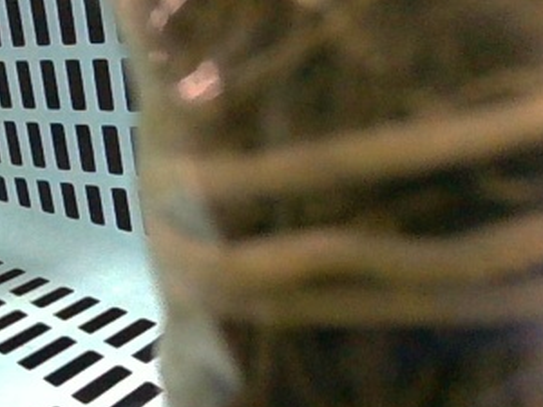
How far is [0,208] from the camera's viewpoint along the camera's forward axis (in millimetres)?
358

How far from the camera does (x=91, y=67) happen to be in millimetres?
305

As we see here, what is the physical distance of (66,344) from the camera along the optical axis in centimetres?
27.9

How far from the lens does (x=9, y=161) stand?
0.346 meters

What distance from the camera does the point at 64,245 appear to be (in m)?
0.338

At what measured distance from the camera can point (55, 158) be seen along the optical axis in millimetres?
333

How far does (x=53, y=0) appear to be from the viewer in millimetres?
300

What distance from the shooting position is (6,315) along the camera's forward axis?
295mm

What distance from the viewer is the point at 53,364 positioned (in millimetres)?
267
